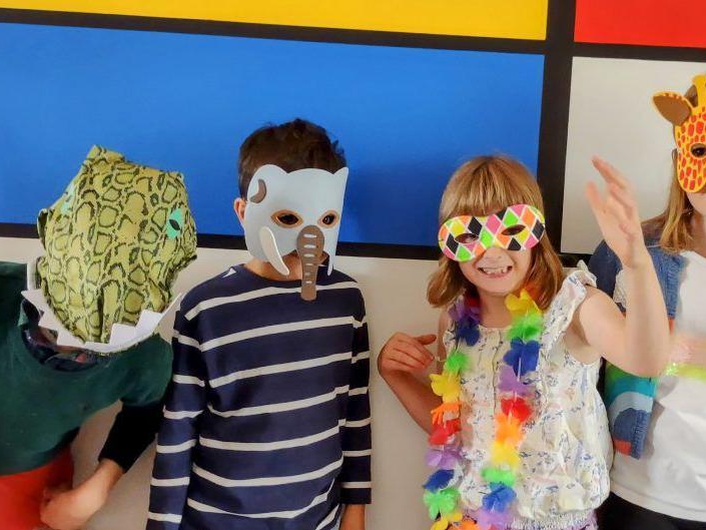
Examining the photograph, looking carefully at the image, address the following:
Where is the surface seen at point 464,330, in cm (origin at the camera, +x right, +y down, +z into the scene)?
(21, 12, 123)

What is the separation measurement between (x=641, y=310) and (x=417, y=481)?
69 centimetres

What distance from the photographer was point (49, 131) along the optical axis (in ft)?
4.50

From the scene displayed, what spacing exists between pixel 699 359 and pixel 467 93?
2.27 feet

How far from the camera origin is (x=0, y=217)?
1388 millimetres

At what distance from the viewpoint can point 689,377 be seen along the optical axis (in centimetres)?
119

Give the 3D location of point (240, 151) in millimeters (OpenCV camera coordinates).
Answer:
(-212, -215, 1236)

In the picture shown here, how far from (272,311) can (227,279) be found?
0.11 meters

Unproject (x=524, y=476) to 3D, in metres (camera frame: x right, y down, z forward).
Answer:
(0.31, 0.38, 1.15)

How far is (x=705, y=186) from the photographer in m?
1.11

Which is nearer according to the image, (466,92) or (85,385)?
(85,385)

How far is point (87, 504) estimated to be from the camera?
122cm

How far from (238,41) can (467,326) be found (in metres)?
0.74

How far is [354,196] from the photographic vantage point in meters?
1.37

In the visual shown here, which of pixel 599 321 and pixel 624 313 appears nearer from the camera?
pixel 599 321

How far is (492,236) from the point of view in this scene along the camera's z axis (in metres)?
1.11

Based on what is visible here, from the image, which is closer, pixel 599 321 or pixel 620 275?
pixel 599 321

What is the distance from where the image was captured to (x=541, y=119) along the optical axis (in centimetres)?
134

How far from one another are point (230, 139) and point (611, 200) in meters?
0.78

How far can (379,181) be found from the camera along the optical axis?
4.47 feet

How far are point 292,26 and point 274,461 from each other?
2.86 feet
